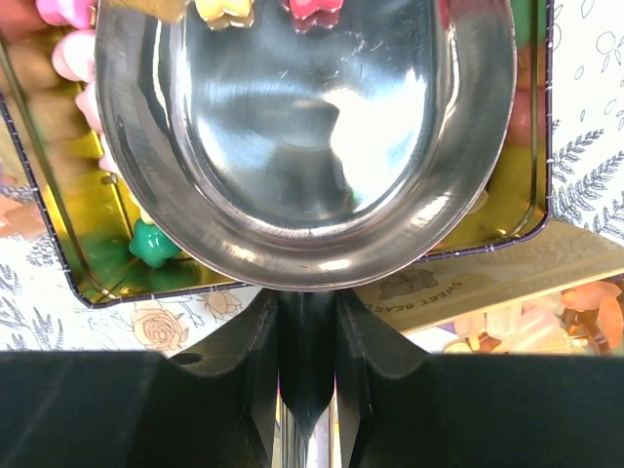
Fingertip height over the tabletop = 4.3 cm
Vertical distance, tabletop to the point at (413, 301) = 4.0 cm
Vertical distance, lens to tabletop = 17.9 cm
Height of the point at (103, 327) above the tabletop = 0.0 cm
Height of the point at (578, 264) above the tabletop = 4.7 cm
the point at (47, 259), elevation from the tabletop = 0.0 cm
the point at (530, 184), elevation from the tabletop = 3.4 cm
